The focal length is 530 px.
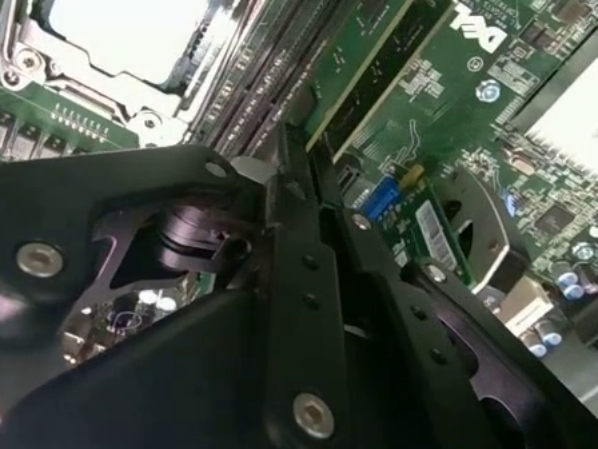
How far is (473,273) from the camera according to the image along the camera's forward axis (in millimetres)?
151

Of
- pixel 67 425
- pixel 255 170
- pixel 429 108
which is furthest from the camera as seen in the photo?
pixel 429 108

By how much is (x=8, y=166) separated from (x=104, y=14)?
0.098 metres

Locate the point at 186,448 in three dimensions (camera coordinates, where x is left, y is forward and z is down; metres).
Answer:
(0.013, 0.063, 0.026)

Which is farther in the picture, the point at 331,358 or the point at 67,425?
the point at 331,358

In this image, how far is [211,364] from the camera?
75mm

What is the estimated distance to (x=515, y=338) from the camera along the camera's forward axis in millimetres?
117

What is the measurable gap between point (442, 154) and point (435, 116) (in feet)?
0.053

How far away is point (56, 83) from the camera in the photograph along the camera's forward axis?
17.7 centimetres

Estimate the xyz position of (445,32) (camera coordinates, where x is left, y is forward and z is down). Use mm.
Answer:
(-49, 175, -64)

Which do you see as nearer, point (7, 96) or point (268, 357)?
point (268, 357)

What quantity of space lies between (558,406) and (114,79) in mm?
156

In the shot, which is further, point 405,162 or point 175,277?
point 405,162

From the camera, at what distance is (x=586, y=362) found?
9.77 inches

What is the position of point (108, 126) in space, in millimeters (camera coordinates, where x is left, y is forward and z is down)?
(72, 192, -37)

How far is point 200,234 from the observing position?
11.4cm

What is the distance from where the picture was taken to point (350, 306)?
110 mm

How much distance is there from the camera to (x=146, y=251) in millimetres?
108

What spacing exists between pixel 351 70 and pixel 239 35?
1.64 inches

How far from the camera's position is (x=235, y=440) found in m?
0.067

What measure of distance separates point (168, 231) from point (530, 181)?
155mm

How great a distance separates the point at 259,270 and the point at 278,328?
0.020 metres

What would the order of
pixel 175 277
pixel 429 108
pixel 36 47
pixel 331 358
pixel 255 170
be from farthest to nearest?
pixel 429 108
pixel 36 47
pixel 255 170
pixel 175 277
pixel 331 358
